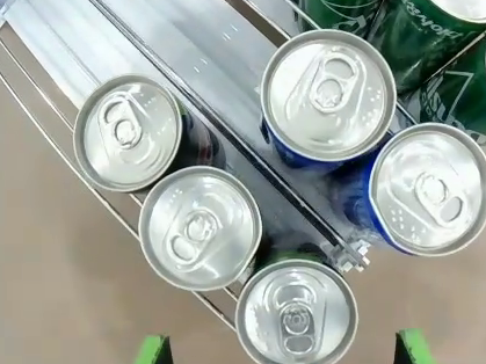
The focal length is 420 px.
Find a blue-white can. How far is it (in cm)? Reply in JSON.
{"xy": [327, 91], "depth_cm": 15.3}
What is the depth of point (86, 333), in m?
0.300
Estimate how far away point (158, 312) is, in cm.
30.0
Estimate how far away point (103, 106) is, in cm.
16.9
